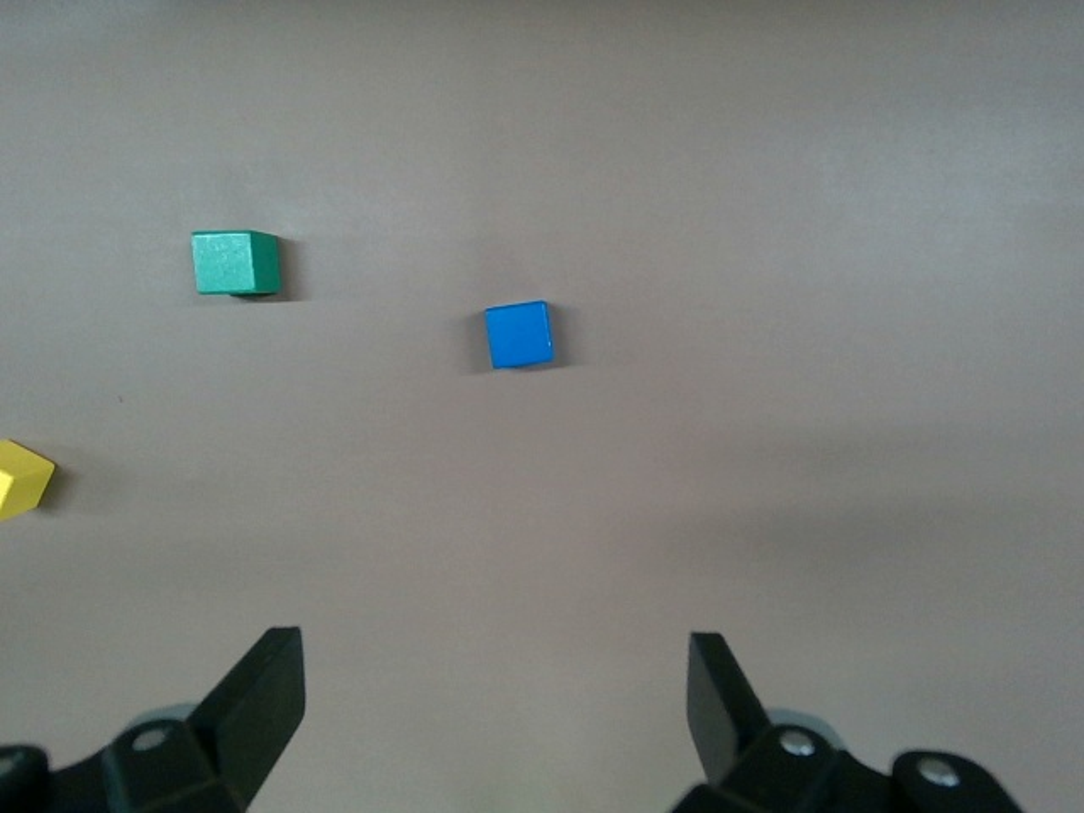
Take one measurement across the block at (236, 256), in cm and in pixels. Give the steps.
Real span ≈ 5.1 cm
Edges: (236, 231), (236, 295)
Span in the image = 295 - 231 = 64 px
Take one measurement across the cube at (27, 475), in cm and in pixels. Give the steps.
Real span ≈ 5.5 cm
Edges: (27, 449), (27, 510)
Span in the image = 510 - 449 = 61 px
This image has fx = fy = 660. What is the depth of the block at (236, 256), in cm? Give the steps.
Depth = focal length * real span / span in the image = 660 * 5.1 / 64 = 52.6 cm
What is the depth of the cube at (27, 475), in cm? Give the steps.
Depth = focal length * real span / span in the image = 660 * 5.5 / 61 = 59.5 cm
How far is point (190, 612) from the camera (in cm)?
62.8
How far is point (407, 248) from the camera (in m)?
0.569
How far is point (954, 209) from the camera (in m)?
0.556
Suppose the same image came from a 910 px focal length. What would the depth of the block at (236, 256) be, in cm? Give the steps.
Depth = focal length * real span / span in the image = 910 * 5.1 / 64 = 72.5 cm
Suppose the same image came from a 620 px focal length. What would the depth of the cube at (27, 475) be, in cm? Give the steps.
Depth = focal length * real span / span in the image = 620 * 5.5 / 61 = 55.9 cm
